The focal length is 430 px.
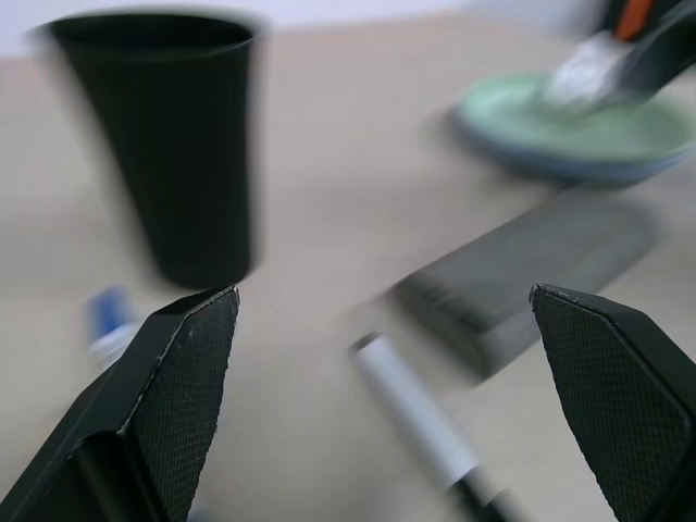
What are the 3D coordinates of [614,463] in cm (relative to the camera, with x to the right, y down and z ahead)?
(4.5, 3.4, 7.1)

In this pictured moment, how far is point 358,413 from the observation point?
175mm

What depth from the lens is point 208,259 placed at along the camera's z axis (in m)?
0.220

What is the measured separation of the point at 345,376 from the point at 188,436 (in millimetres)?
121

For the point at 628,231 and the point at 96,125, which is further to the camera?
the point at 628,231

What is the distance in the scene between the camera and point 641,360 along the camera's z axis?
0.066 m

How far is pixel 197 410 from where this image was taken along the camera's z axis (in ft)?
0.251

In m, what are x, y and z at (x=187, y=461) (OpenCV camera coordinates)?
(-0.027, 0.033, 0.071)

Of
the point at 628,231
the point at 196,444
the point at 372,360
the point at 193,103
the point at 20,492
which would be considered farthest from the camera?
the point at 628,231

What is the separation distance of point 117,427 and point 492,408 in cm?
15.7

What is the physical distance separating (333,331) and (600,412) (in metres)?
0.144

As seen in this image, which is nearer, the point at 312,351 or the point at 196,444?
the point at 196,444

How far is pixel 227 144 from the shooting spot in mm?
181

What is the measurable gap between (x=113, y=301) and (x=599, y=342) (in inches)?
8.49

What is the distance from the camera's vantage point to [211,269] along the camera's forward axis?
0.224 metres

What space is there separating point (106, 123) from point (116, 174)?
0.086 feet

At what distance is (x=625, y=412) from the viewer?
0.068 metres

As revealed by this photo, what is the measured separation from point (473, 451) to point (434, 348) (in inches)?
2.01

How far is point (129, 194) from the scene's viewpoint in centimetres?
19.4

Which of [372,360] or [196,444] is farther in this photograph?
[372,360]

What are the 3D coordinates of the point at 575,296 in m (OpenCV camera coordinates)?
(0.047, 0.007, 0.089)

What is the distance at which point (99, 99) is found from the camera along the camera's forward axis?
0.161m

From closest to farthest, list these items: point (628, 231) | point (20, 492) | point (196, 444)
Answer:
1. point (20, 492)
2. point (196, 444)
3. point (628, 231)
